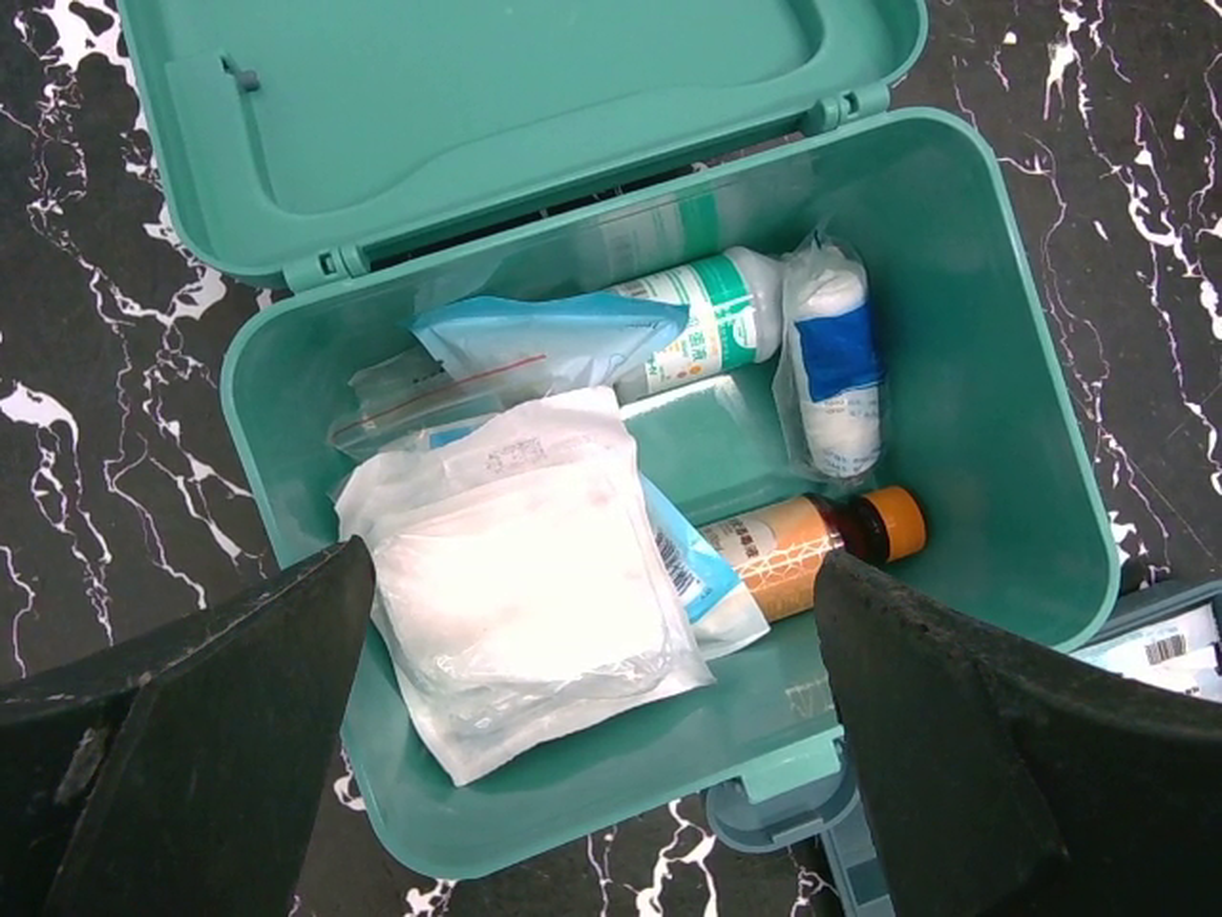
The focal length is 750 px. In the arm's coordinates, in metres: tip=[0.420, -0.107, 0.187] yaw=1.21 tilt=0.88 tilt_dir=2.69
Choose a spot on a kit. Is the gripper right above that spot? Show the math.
Kit: at (993, 383)
Where the gripper would land: (564, 528)
Gap right in the image ≈ 0.131 m
Gap up in the image ≈ 0.045 m
Image right, in the arm's axes = (cos(yaw), sin(yaw)) = (cos(1.21), sin(1.21)) = (0.353, 0.936)
Image up, in the arm's axes = (-sin(yaw), cos(yaw)) = (-0.936, 0.353)
Move = gap right × image right + gap up × image up = 0.131 × (0.353, 0.936) + 0.045 × (-0.936, 0.353) = (0.004, 0.139) m
Goal = tip + move = (0.420, -0.107) + (0.004, 0.139) = (0.424, 0.032) m
Length of the move = √(0.004² + 0.139²) = 0.139 m
Lined up (within 0.02 m)? 0.139 ≥ 0.02, so no
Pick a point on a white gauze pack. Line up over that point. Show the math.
White gauze pack: at (518, 595)
Where the gripper would land: (564, 528)
Gap right in the image ≈ -0.014 m
Gap up in the image ≈ -0.020 m
Image right, in the arm's axes = (cos(yaw), sin(yaw)) = (cos(1.21), sin(1.21)) = (0.353, 0.936)
Image up, in the arm's axes = (-sin(yaw), cos(yaw)) = (-0.936, 0.353)
Move = gap right × image right + gap up × image up = -0.014 × (0.353, 0.936) + (-0.020) × (-0.936, 0.353) = (0.014, -0.020) m
Goal = tip + move = (0.420, -0.107) + (0.014, -0.020) = (0.434, -0.127) m
Length of the move = √(0.014² + (-0.020)²) = 0.024 m
Already lined up (within 0.02 m)? 0.024 ≥ 0.02, so no
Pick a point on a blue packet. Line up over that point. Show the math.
Blue packet: at (545, 335)
Where the gripper would land: (564, 528)
Gap right in the image ≈ -0.006 m
Gap up in the image ≈ 0.059 m
Image right, in the arm's axes = (cos(yaw), sin(yaw)) = (cos(1.21), sin(1.21)) = (0.353, 0.936)
Image up, in the arm's axes = (-sin(yaw), cos(yaw)) = (-0.936, 0.353)
Move = gap right × image right + gap up × image up = -0.006 × (0.353, 0.936) + 0.059 × (-0.936, 0.353) = (-0.057, 0.015) m
Goal = tip + move = (0.420, -0.107) + (-0.057, 0.015) = (0.363, -0.092) m
Length of the move = √((-0.057)² + 0.015²) = 0.059 m
Already lined up (within 0.02 m)? 0.059 ≥ 0.02, so no
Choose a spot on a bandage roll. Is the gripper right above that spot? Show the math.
Bandage roll: at (835, 365)
Where the gripper would land: (564, 528)
Gap right in the image ≈ 0.101 m
Gap up in the image ≈ 0.055 m
Image right, in the arm's axes = (cos(yaw), sin(yaw)) = (cos(1.21), sin(1.21)) = (0.353, 0.936)
Image up, in the arm's axes = (-sin(yaw), cos(yaw)) = (-0.936, 0.353)
Move = gap right × image right + gap up × image up = 0.101 × (0.353, 0.936) + 0.055 × (-0.936, 0.353) = (-0.016, 0.114) m
Goal = tip + move = (0.420, -0.107) + (-0.016, 0.114) = (0.404, 0.007) m
Length of the move = √((-0.016)² + 0.114²) = 0.115 m
Lined up (within 0.02 m)? 0.115 ≥ 0.02, so no
